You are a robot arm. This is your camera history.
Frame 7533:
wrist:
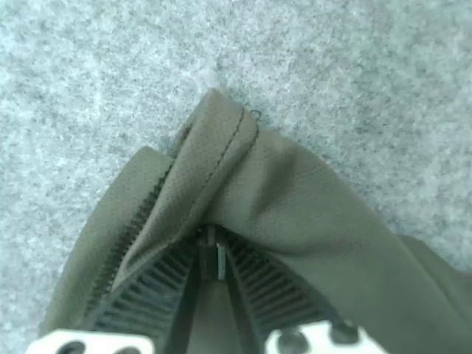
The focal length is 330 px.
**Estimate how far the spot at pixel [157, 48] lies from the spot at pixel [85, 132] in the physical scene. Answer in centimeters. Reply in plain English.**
About 4 centimetres apart.

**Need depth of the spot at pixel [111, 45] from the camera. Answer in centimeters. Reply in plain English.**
Roughly 13 centimetres.

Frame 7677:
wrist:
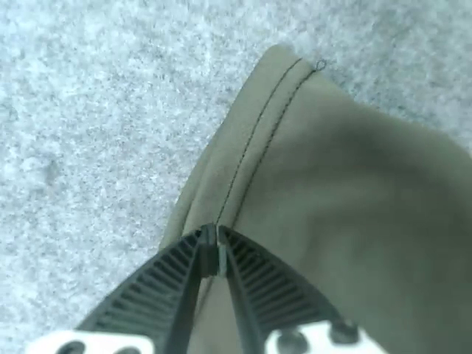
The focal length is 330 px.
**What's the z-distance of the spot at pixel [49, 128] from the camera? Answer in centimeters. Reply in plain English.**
The spot at pixel [49, 128] sits about 15 centimetres away.

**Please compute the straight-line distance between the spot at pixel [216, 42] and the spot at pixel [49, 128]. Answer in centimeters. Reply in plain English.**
It comes to 8 centimetres.

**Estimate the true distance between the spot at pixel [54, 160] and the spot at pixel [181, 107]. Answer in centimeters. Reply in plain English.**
About 6 centimetres, straight-line.

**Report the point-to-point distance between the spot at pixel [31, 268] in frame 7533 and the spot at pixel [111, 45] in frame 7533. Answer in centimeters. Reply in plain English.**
The distance is about 10 centimetres.

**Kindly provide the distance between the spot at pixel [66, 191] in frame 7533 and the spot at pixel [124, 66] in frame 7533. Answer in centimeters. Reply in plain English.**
About 6 centimetres.

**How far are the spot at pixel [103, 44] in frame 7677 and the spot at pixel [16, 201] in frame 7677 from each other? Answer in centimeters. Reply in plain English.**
They're about 8 centimetres apart.

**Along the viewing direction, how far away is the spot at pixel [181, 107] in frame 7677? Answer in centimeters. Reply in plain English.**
It's about 15 centimetres away.

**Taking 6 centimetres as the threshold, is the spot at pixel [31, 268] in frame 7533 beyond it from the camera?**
yes

